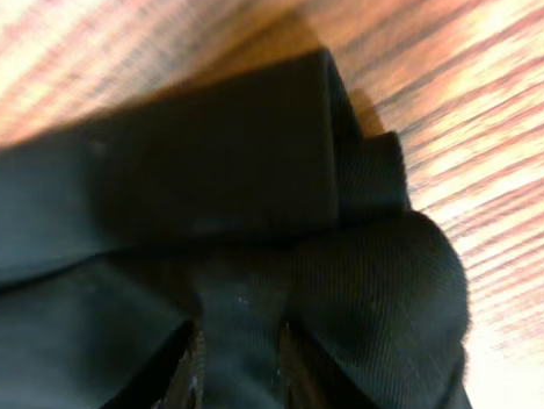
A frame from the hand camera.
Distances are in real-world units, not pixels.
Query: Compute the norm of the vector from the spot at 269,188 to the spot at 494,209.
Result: That's roughly 6 cm.
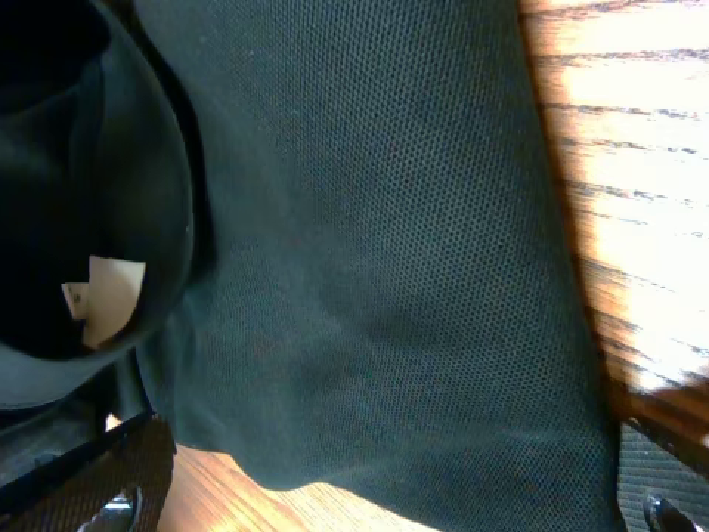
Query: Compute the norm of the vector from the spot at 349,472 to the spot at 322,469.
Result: That's roughly 1 cm.
